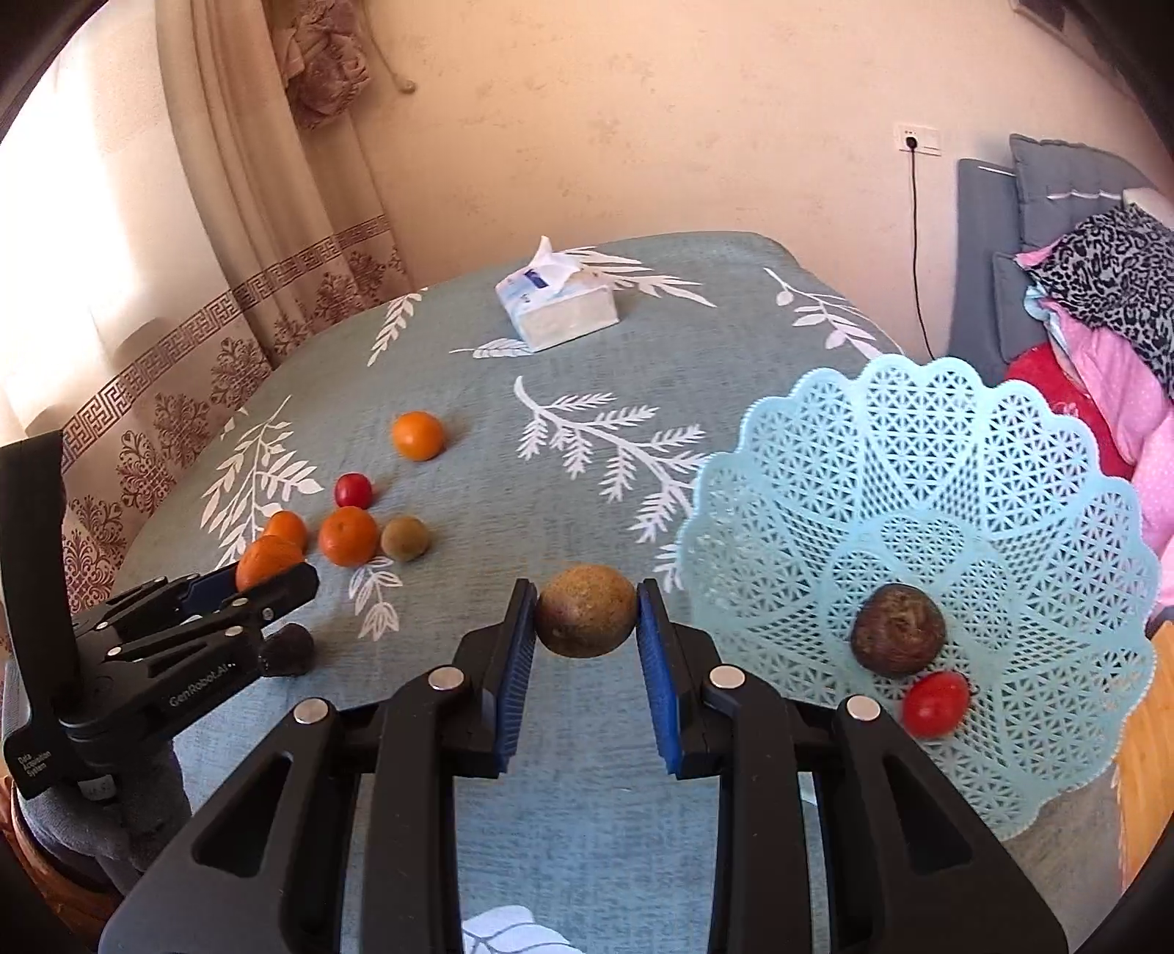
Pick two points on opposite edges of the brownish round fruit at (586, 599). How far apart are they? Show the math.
Real size ≈ 2.5 cm
Endpoints: (586, 563), (586, 658)
Size in the image = 658 - 563 = 95 px
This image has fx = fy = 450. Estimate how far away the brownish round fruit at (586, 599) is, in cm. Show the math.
Distance = focal length · real size / size in the image = 450 · 2.5 / 95 = 11.8 cm
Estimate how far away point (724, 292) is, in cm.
42.0
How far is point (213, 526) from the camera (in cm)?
34.0
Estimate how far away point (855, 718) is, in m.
0.061
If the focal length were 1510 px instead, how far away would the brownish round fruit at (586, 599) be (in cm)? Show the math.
Distance = focal length · real size / size in the image = 1510 · 2.5 / 95 = 39.7 cm
